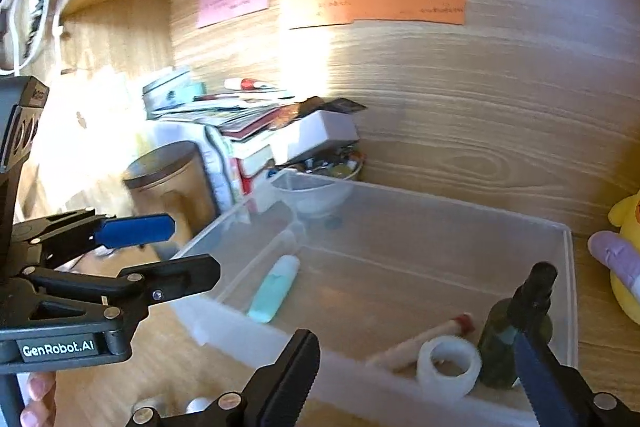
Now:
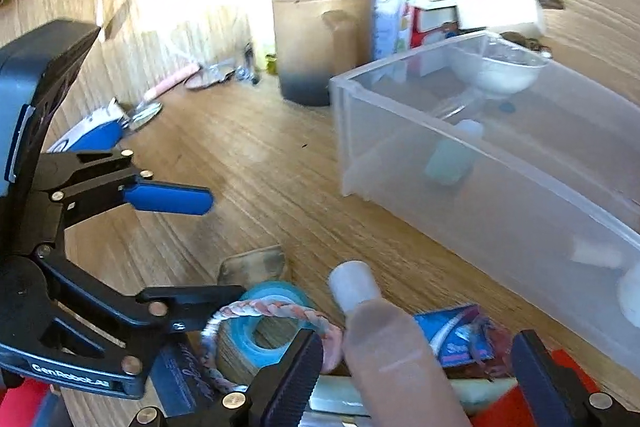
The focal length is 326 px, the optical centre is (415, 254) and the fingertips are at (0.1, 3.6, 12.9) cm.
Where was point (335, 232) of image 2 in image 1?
[196, 377]
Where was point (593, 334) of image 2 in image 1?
[397, 422]
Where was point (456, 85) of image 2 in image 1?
[288, 215]
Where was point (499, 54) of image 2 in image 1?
[305, 183]
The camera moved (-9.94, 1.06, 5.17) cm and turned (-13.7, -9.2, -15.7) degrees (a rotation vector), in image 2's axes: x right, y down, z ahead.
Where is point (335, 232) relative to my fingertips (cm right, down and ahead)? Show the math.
Match in image 1: (196, 377)
Lens distortion: too large to triangulate
Estimated depth ~ 18.0 cm
Right of the camera = (x - centre x) * depth / focal length = (335 - 415) * 18.0 / 326 = -4.4 cm
Down from the camera = (y - centre y) * depth / focal length = (232 - 254) * 18.0 / 326 = -1.2 cm
From the fingertips = (right, down, depth) - fingertips = (-4.4, -1.2, 18.0) - (0.1, 3.6, 12.9) = (-4.5, -4.8, 5.1) cm
Would closing now pinch that exact spot? no
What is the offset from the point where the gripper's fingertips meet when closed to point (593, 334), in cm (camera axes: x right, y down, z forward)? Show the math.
Match in image 1: (397, 422)
Lens distortion: too large to triangulate
Estimated depth ~ 14.6 cm
Right of the camera ~ 9.2 cm
Down from the camera ~ 4.1 cm
From the fingertips = (right, down, depth) - fingertips = (9.2, 4.1, 14.6) - (0.1, 3.6, 12.9) = (9.1, 0.5, 1.7) cm
Would closing now pinch that exact spot? no
